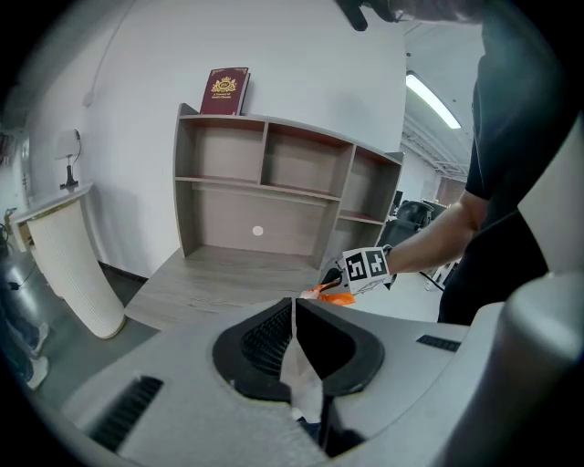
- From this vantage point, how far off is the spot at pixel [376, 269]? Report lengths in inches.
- Roughly 9 inches
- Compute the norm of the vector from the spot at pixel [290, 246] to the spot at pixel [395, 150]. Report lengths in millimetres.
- Roughly 760 millimetres
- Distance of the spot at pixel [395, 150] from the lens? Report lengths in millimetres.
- Roughly 556 millimetres
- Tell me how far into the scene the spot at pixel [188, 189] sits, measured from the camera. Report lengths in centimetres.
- Roughly 49 centimetres
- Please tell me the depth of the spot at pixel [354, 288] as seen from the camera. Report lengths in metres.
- Roughly 0.26 metres
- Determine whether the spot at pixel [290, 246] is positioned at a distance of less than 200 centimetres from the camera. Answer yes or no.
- Yes
